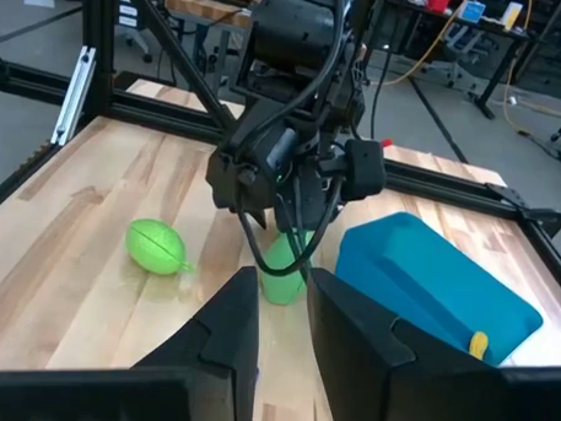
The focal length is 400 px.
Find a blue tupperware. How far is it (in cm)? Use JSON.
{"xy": [402, 265], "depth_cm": 51.1}
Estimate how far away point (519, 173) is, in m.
3.197
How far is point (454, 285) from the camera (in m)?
0.462
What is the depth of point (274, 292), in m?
0.407
